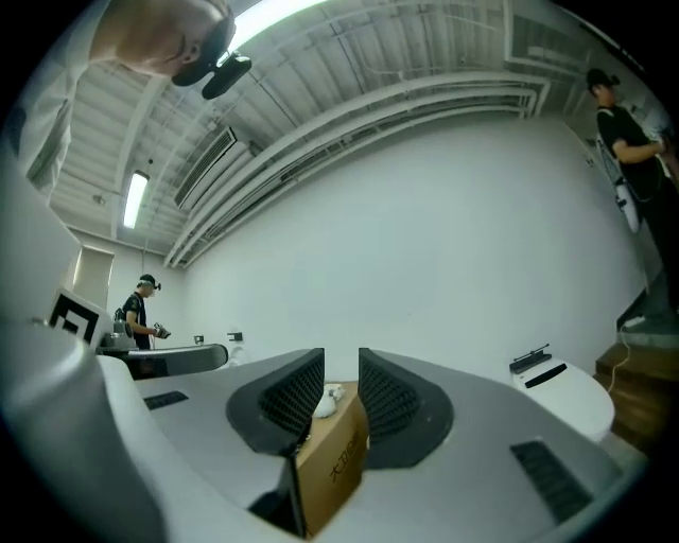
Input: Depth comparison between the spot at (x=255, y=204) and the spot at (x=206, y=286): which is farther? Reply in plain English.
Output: That's the spot at (x=206, y=286).
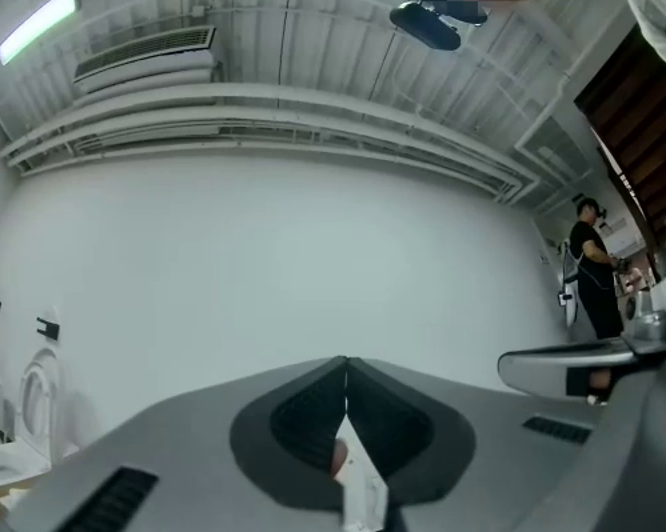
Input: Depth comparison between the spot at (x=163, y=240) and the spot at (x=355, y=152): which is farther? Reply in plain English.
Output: That's the spot at (x=355, y=152).
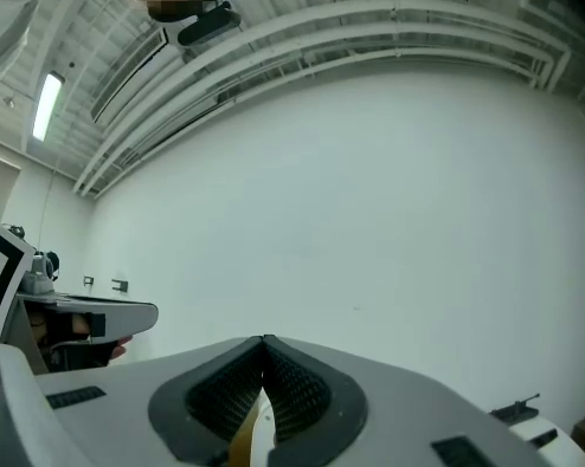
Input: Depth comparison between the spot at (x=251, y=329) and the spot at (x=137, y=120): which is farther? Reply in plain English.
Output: That's the spot at (x=137, y=120).
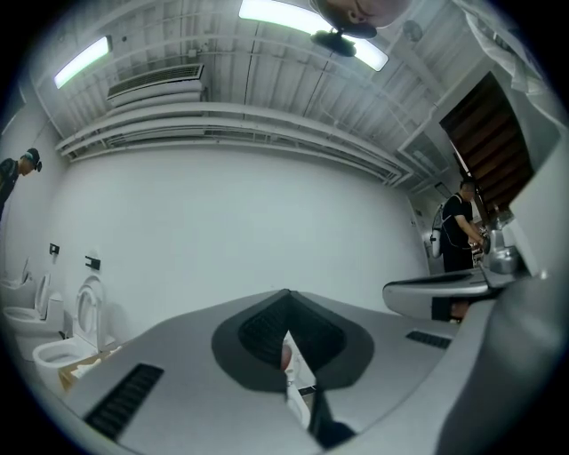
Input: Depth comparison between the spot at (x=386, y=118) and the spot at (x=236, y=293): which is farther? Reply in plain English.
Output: That's the spot at (x=386, y=118).
